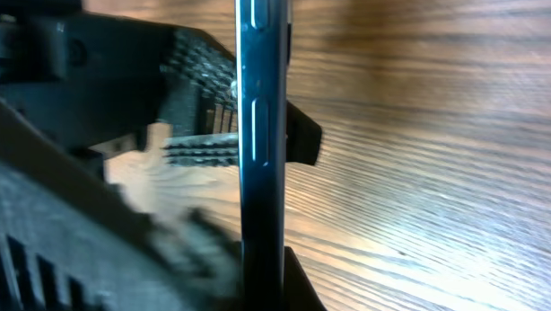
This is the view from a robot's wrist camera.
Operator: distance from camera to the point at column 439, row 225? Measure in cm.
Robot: About 15.7 cm
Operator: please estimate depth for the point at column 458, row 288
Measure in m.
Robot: About 0.161 m
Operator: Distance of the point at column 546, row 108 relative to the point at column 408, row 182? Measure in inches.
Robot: About 2.6 in
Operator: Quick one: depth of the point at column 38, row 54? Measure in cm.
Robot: About 10.3 cm
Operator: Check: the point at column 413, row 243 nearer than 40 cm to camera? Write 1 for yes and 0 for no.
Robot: 1
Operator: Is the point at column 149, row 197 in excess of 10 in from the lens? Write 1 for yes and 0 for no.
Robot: 1
